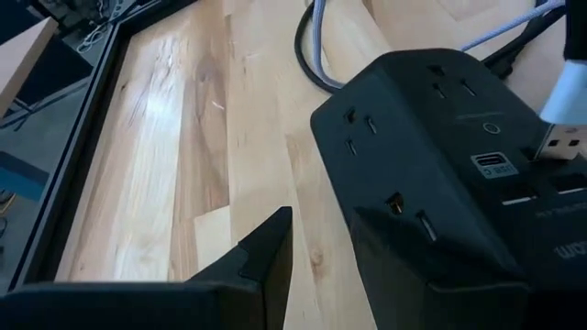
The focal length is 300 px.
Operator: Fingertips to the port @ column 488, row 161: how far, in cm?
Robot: Looks like 5.6 cm.
